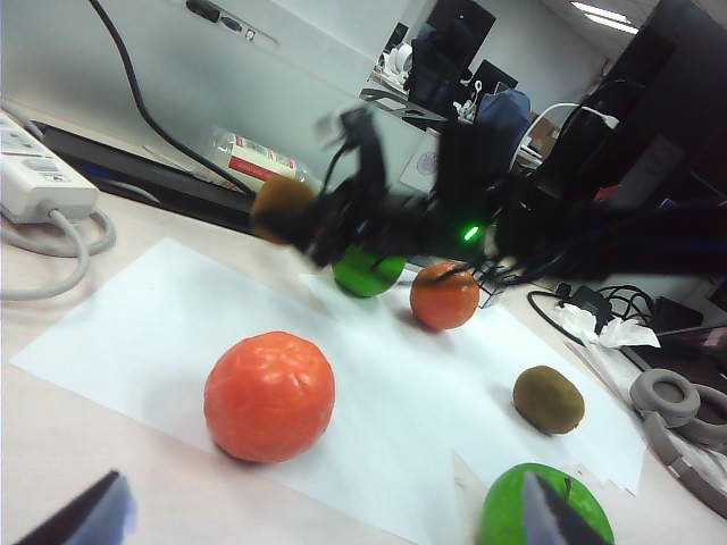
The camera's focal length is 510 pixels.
How much left-right adjustment before the fingers are lined up with the apple seen at (507,508)? A rough figure will do.
9 cm to the right
does the gripper need to shift left to line up with the power strip seen at (34,182)
yes
Would the hand remain short of the apple seen at (507,508) following a 7.6 cm forward move along its axis?
yes
